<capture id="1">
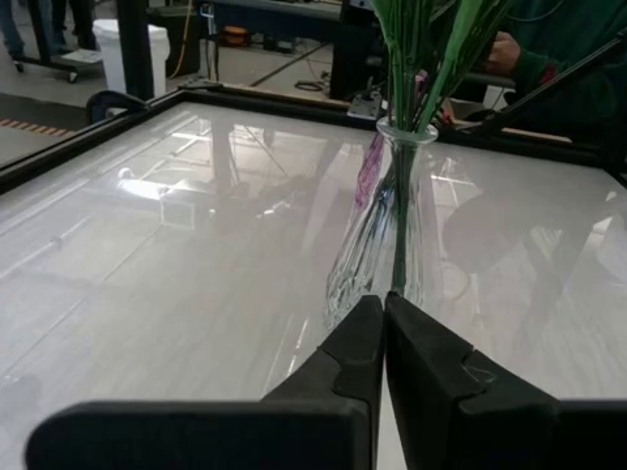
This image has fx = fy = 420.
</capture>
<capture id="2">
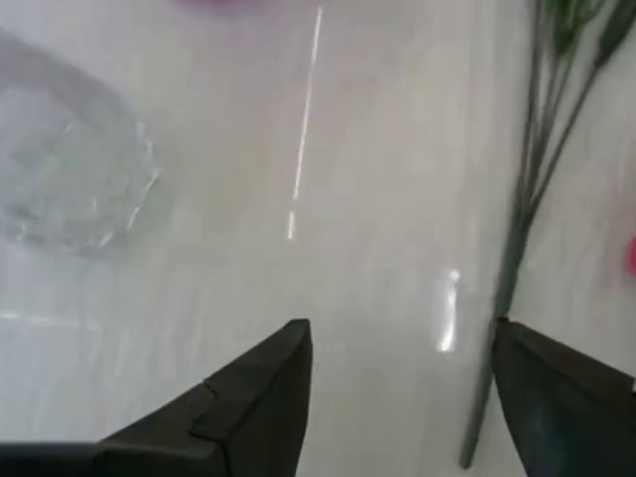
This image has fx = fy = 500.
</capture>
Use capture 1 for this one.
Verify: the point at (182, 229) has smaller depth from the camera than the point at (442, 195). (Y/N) Y.
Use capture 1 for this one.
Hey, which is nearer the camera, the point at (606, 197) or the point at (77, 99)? The point at (606, 197).
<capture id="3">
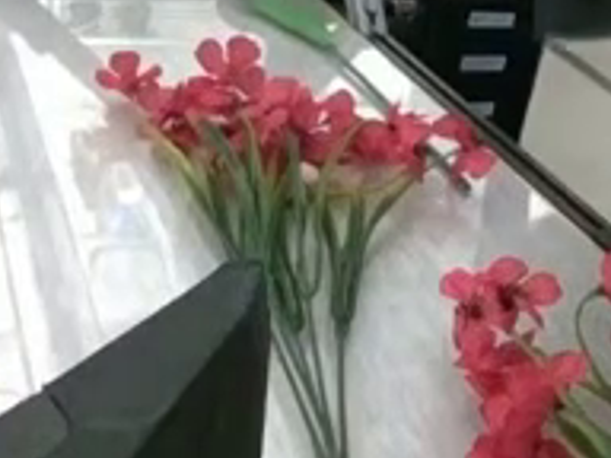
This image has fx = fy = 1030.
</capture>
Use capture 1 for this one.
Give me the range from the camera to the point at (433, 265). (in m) About 0.405 meters.
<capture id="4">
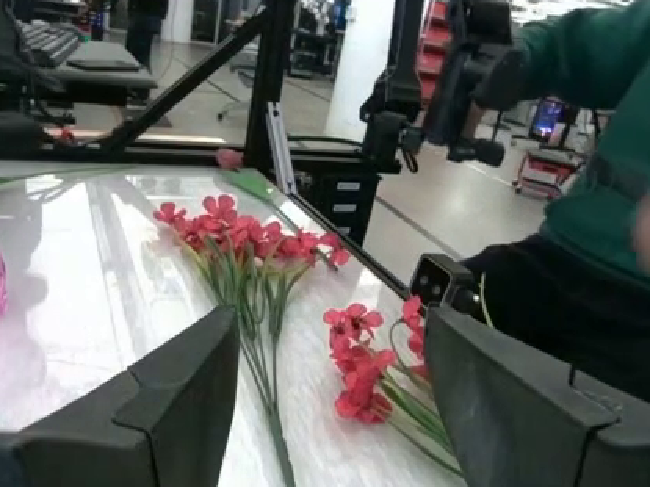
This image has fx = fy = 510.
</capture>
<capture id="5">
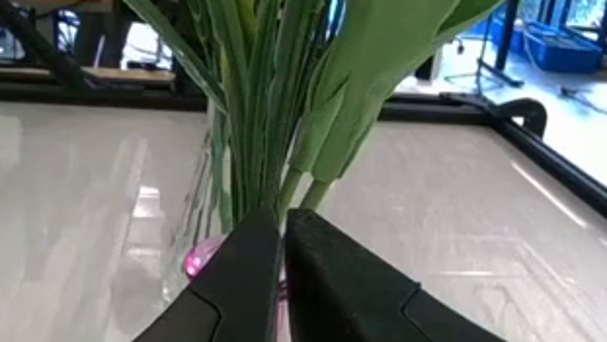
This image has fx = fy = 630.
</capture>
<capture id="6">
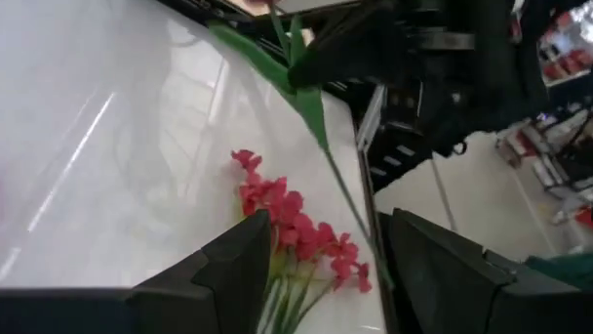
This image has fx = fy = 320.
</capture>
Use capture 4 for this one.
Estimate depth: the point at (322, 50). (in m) About 4.418 meters.
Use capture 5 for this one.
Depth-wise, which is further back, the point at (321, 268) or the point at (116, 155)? The point at (116, 155).
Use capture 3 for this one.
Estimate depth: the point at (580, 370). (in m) About 0.339 meters.
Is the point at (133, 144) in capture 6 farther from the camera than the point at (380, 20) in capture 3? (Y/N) N.
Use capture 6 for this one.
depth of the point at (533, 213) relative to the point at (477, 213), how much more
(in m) About 0.500 meters.
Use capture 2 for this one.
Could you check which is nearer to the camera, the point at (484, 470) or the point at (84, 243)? The point at (484, 470).
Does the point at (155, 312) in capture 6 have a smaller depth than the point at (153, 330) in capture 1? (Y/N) Y.
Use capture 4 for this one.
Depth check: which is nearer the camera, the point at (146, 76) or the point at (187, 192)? The point at (187, 192).
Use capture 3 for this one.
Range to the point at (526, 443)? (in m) About 0.335 meters.
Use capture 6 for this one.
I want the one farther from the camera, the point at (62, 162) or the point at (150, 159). The point at (150, 159).
